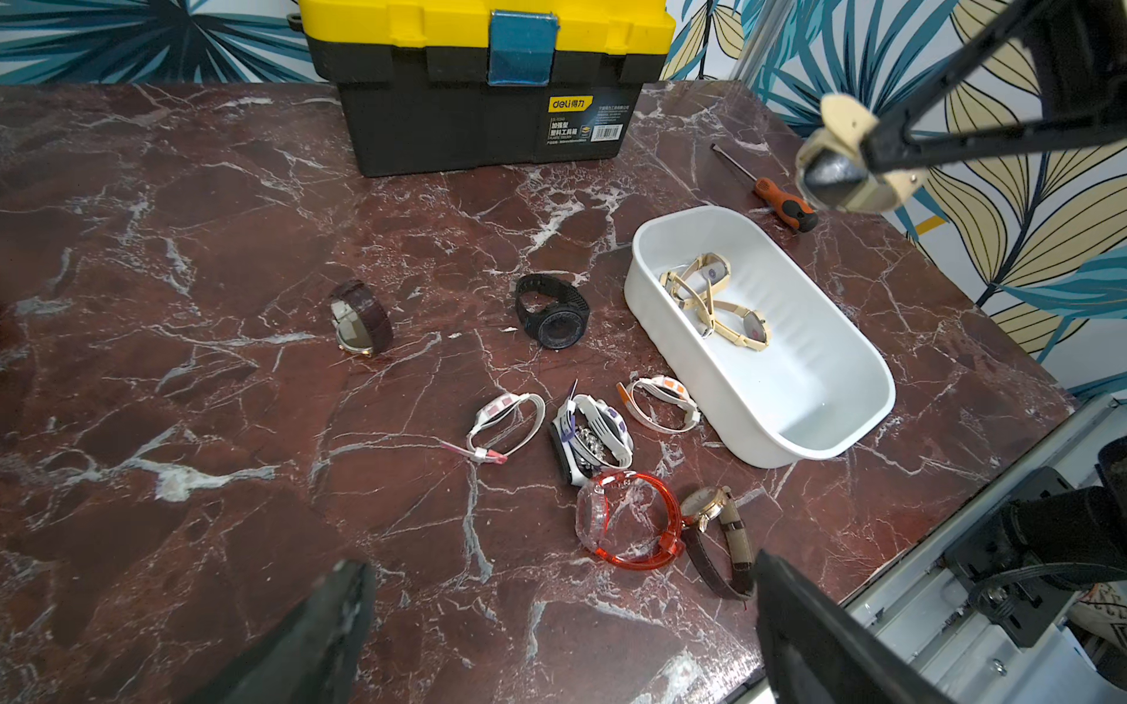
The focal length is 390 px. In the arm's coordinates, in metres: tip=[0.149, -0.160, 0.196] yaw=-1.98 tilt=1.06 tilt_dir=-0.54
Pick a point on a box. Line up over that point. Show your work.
Box: pixel (810, 390)
Going straight down, the gripper lands at: (494, 606)
Gap right in the image ≈ 0.303 m
Gap up in the image ≈ 0.176 m
Image right, in the arm's axes = (cos(yaw), sin(yaw)) = (cos(-1.98), sin(-1.98)) = (-0.398, -0.917)
Image up, in the arm's axes = (-sin(yaw), cos(yaw)) = (0.917, -0.398)
Move = gap right × image right + gap up × image up = 0.303 × (-0.398, -0.917) + 0.176 × (0.917, -0.398) = (0.041, -0.348) m
New position = tip + move = (0.149, -0.160) + (0.041, -0.348) = (0.190, -0.508) m
Length of the move = √(0.041² + (-0.348)²) = 0.350 m
Lined up before the move (within 0.02 m)? 0.350 ≥ 0.02, so no
